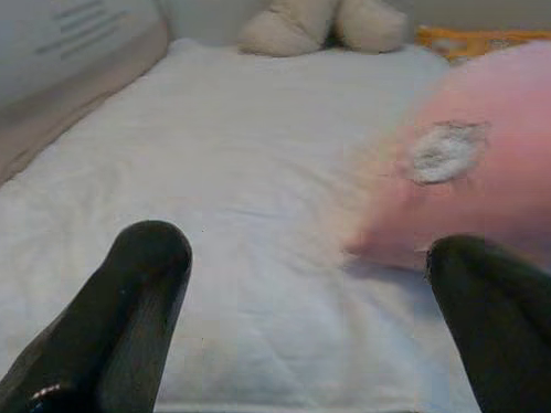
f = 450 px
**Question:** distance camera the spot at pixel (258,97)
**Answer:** 90.6 cm

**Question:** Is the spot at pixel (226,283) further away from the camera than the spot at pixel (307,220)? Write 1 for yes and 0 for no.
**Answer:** 0

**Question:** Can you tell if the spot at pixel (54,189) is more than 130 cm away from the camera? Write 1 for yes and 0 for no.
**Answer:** 0

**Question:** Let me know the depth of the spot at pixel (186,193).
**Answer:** 56.6 cm

